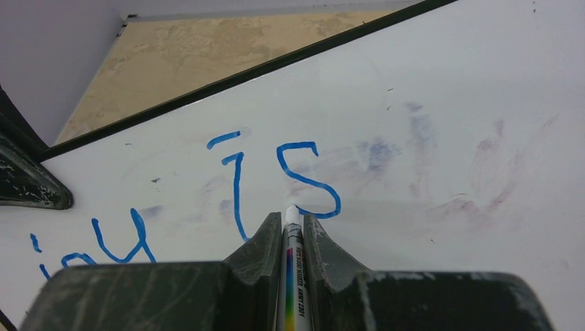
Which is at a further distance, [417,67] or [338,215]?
[338,215]

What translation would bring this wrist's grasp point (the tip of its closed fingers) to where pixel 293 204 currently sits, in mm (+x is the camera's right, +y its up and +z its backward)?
(-1, 6, -31)

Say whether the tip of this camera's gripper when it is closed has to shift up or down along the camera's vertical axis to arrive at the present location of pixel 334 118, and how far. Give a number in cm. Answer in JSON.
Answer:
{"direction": "up", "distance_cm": 5.4}

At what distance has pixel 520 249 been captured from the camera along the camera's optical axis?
198mm

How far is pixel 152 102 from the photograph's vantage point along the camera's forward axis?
1.793 feet

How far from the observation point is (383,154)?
0.556ft

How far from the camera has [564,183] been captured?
7.15 inches

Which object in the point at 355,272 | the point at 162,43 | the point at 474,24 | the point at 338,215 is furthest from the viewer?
the point at 162,43

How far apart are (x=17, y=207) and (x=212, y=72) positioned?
0.39 meters

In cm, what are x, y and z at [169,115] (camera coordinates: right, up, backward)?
(-6.8, 2.9, -15.9)

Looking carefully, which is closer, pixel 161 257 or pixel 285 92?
pixel 285 92

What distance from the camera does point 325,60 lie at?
149 millimetres

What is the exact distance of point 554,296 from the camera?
215 millimetres

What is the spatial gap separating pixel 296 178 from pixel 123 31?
734 mm

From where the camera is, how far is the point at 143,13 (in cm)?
68.9

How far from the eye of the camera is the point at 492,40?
0.15 meters

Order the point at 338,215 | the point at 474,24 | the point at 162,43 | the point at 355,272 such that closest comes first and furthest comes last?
1. the point at 355,272
2. the point at 474,24
3. the point at 338,215
4. the point at 162,43

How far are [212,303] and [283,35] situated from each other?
0.53 meters

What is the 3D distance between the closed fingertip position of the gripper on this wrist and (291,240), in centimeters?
2.9

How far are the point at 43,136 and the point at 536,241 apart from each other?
2.685 feet

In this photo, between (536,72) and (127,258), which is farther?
(127,258)

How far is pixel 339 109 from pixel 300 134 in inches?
0.97

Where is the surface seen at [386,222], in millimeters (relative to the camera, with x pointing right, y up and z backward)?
(55, -33, -186)

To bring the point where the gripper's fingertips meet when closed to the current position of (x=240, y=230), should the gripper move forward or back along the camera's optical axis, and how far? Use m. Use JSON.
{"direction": "forward", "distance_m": 0.038}

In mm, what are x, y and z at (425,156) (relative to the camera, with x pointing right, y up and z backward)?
(73, 7, -170)

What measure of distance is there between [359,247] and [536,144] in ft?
0.39

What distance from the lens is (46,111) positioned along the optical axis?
621 mm
